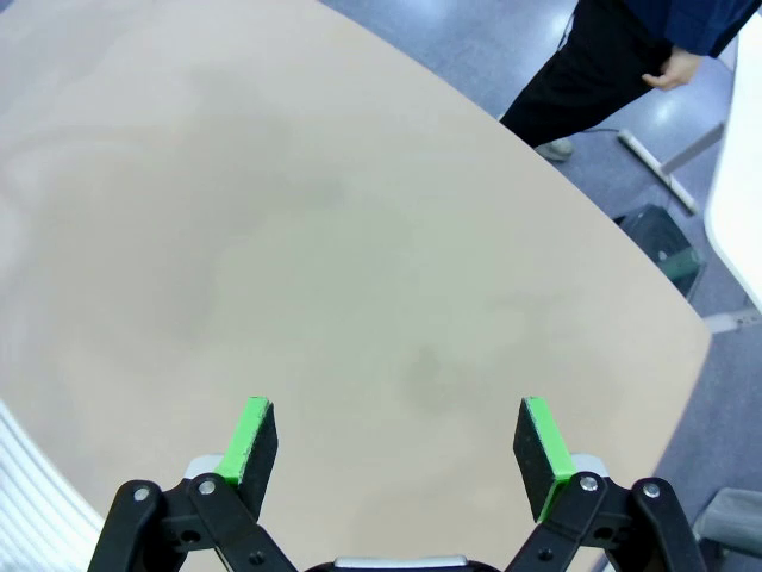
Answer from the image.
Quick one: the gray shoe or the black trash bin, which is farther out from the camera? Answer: The gray shoe
